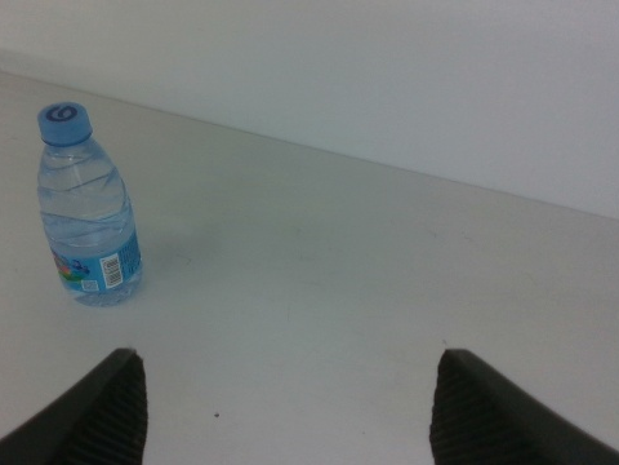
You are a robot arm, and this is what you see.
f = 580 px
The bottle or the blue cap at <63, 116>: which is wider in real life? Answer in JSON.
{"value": "bottle"}
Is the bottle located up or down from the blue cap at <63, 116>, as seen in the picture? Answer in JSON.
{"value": "down"}
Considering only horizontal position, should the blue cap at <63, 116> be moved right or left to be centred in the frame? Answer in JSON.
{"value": "right"}
